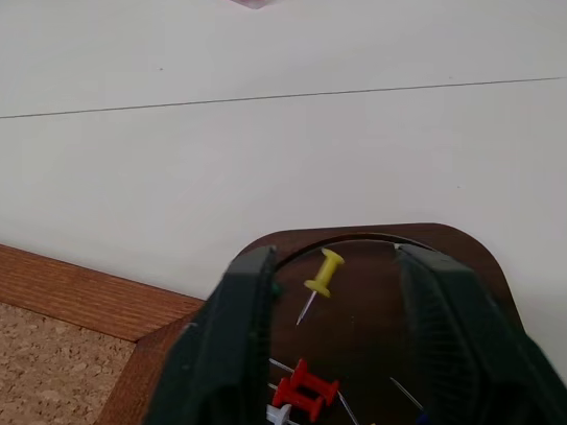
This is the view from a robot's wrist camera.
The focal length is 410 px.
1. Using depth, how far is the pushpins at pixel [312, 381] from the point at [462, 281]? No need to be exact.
Somewhere around 84mm.
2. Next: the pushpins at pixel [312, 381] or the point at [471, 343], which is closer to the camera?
The point at [471, 343] is the nearer one.
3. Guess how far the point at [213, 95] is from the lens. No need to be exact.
Estimated at 244mm.
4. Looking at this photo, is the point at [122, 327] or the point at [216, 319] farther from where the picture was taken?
The point at [122, 327], it's more distant.
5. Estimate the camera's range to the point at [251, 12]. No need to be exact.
Looks like 298mm.
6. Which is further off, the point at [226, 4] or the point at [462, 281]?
Probably the point at [226, 4].
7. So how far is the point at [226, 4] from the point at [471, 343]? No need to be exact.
The distance is about 309mm.
